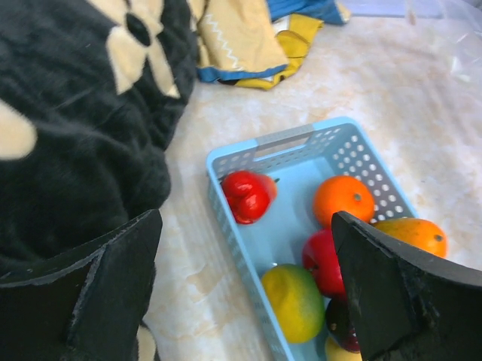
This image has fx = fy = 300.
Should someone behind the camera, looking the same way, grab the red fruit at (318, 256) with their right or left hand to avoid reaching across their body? right
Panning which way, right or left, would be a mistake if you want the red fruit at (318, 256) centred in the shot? left
